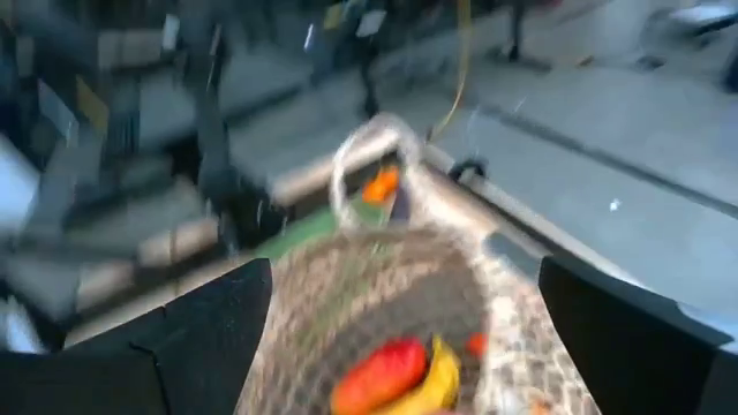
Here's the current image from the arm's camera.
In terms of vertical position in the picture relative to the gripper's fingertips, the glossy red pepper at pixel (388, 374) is further down.
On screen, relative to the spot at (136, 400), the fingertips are higher.
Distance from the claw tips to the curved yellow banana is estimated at 302 millimeters.
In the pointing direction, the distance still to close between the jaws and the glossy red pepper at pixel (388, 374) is 197 millimeters.
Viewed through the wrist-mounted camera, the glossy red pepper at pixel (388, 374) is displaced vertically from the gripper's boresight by 234 millimeters down.
